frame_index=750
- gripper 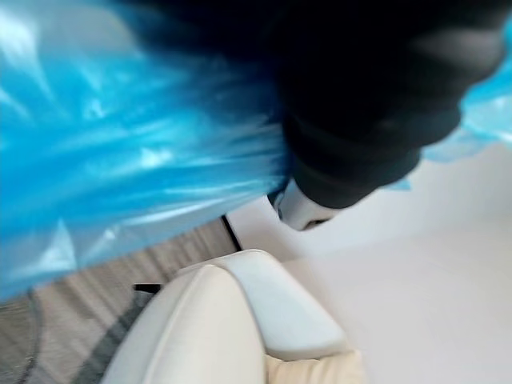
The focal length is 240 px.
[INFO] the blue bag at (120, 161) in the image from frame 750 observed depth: 8.3 centimeters
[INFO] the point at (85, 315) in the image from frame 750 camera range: 71.9 centimeters
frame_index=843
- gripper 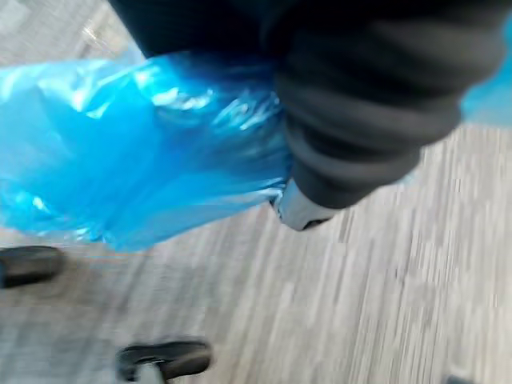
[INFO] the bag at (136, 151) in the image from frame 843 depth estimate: 7.3 centimeters
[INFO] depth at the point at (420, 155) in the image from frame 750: 9.1 centimeters
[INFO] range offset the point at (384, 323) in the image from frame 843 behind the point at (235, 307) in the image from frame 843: 28.2 centimeters
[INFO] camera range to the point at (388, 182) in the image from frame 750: 9.7 centimeters
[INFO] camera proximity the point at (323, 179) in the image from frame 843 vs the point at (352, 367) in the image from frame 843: the point at (323, 179) in the image from frame 843
